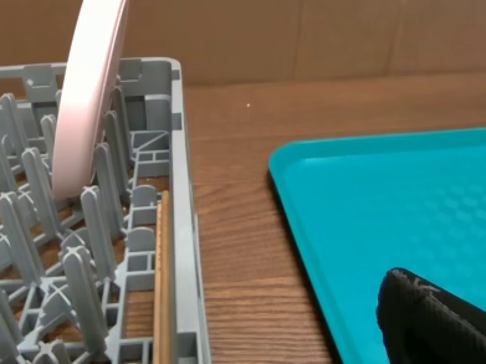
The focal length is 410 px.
Please report the left/right offset of the teal tray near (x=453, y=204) from the gripper. Use centimetres. Return JSON. Count right as positive.
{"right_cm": 23.4}

how far till the fingertips are even with the teal tray
Use centimetres. Return JSON.
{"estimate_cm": 22.3}

